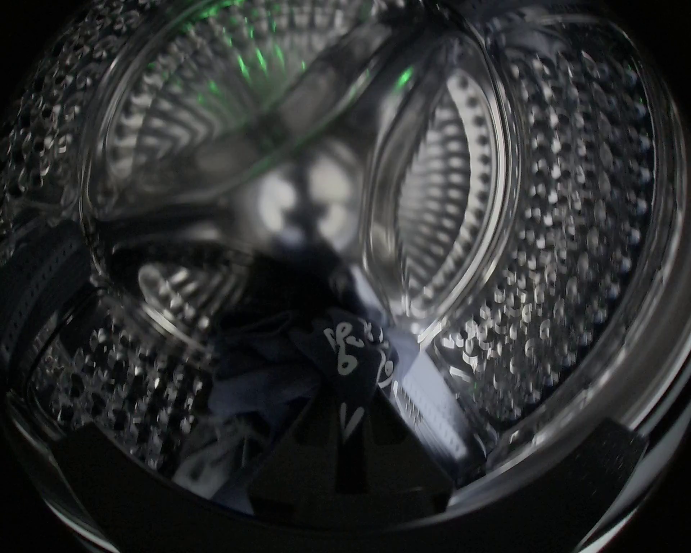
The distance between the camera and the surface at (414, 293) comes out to 0.224 m.
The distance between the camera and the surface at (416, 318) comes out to 0.250 m.
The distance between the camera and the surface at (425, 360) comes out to 0.260 m.
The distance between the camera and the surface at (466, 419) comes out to 0.165 m.
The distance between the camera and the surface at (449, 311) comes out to 0.253 m.
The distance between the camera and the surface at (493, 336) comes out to 0.199 m.
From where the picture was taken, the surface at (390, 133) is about 0.110 m away.
